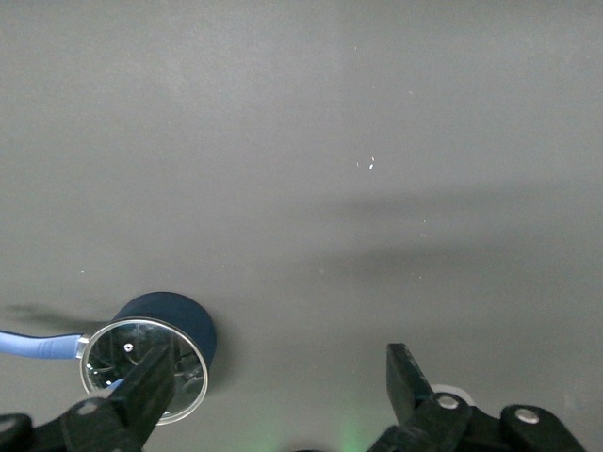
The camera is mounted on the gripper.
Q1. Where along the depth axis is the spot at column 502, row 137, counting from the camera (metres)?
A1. ~0.481m

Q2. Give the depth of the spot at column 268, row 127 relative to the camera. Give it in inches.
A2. ~18.8in

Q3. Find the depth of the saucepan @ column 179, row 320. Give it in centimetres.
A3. ~50.2cm

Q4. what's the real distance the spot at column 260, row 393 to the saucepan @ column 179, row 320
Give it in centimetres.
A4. ~20.6cm

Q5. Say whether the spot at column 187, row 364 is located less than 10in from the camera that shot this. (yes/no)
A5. no

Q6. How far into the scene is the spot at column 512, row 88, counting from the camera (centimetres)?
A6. ~46.3cm

